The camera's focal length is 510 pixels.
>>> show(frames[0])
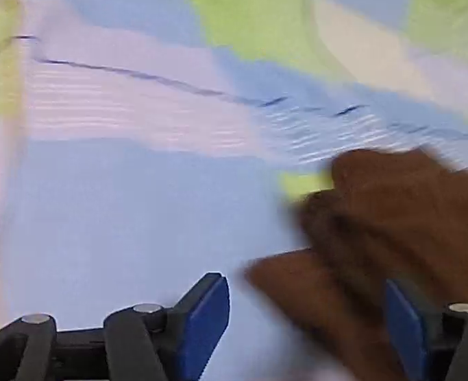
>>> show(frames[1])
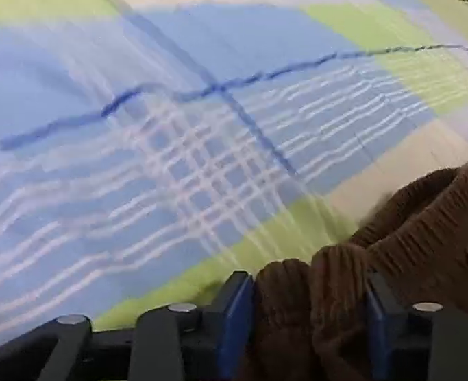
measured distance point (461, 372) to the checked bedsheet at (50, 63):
199 millimetres.
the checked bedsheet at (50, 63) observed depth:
210 millimetres.
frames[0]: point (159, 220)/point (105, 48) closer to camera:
Point (159, 220).
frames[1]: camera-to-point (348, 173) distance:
243 millimetres.
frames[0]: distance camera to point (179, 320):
103 millimetres.
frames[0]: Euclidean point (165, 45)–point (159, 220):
185 millimetres.
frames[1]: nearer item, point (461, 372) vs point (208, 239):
Point (461, 372).
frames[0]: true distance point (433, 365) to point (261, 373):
114 millimetres.
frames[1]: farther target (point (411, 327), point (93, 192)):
Point (93, 192).
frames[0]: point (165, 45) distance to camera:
381 millimetres.
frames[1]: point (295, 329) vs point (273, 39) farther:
Point (273, 39).
